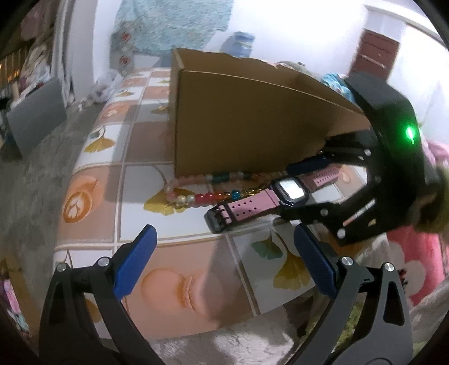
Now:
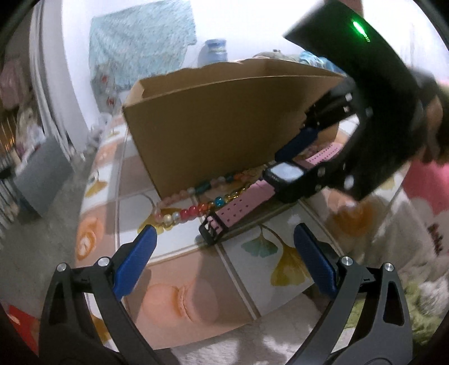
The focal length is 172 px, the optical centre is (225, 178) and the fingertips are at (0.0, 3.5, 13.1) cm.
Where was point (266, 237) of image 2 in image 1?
[274, 241]
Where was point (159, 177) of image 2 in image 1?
[183, 153]
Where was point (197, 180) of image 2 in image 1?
[215, 168]
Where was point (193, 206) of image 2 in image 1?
[209, 193]
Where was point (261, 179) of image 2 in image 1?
[270, 189]
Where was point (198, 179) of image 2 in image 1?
[217, 168]
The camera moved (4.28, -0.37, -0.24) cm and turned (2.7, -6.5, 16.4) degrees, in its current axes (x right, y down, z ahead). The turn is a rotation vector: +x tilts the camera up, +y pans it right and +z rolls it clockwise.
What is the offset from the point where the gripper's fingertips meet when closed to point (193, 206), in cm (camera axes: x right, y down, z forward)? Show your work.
Match in image 1: (209, 193)
Lens distortion: small
With the camera's turn undone = (209, 193) rotated by (-2.7, 6.5, -16.4) degrees = (234, 202)
Shift in x = 234 − 193 = 41 px
Pixels from centre = 234 − 225 = 9 px
Depth = (focal length × move right − pixels from centre × move ahead) / shift = (172 × 4.28 − 9 × (-0.24)) / 41 = (736.16 − (-2.16)) / 41 = 738.32 / 41 = 18.0 cm
Right of the camera = (x − centre x) × depth / focal length = (193 − 225) × 18.0 / 172 = -3.3 cm
Down from the camera = (y − centre y) × depth / focal length = (206 − 178) × 18.0 / 172 = 2.9 cm
From the fingertips = (right, down, depth) − fingertips = (-3.3, 2.9, 18.0) − (0.0, 3.5, 13.1) = (-3.3, -0.6, 4.9) cm
Between the fingers? no
